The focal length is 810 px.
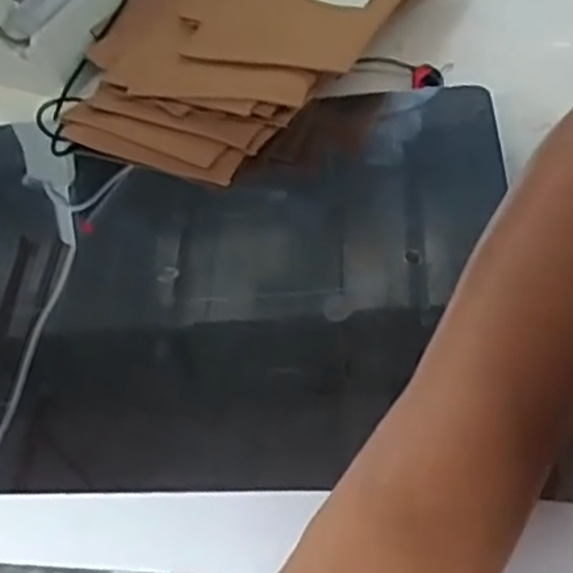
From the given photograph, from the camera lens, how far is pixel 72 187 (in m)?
0.64

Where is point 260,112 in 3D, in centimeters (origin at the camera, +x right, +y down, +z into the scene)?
(-1.4, -9.4, 43.4)

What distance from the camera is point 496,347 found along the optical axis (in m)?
0.27

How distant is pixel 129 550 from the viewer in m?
0.32

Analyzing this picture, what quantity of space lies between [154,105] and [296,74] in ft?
0.28

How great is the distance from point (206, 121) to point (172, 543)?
22.9 cm

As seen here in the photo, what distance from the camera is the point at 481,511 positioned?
0.24 meters

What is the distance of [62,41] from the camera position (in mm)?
520

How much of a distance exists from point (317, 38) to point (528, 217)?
22.5 cm

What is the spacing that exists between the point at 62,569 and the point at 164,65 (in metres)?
0.29

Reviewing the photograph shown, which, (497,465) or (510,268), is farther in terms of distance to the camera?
(510,268)

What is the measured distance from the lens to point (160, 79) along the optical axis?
473 millimetres

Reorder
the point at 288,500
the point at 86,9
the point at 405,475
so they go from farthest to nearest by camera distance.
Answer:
the point at 86,9, the point at 288,500, the point at 405,475

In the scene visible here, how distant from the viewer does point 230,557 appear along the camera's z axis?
12.25 inches

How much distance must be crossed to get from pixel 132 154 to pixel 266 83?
85mm

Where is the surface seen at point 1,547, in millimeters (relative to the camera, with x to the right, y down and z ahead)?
(-111, 102, 328)

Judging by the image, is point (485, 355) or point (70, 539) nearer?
point (485, 355)

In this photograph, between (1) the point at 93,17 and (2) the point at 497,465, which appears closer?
(2) the point at 497,465

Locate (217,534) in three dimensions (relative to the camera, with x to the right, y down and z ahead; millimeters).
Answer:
(-26, 95, 317)

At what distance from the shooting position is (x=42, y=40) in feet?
1.67

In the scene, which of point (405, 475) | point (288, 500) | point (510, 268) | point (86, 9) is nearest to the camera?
point (405, 475)

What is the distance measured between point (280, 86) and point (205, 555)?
24.5 cm

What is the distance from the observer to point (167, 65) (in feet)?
1.57
